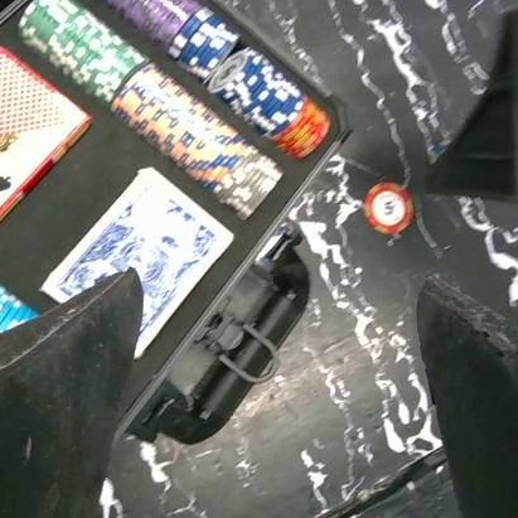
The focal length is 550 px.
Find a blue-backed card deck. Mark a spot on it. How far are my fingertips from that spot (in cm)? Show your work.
Where the fingertips would meet: pixel (275, 286), depth ≈ 14.9 cm
Blue-backed card deck: pixel (154, 235), depth ≈ 31.4 cm
Ahead = object depth - fingertip depth = 31.4 - 14.9 = 16.5 cm
Right of the fingertips ≈ -7.2 cm
Down from the fingertips ≈ -1.0 cm
Distance = √(ahead² + right² + down²) = √(16.5² + (-7.2)² + (-1.0)²) = 18.0 cm
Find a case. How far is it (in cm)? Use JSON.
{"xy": [232, 322], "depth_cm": 34.9}
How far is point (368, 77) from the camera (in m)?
0.439
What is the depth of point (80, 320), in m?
0.107
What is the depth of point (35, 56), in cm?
31.5
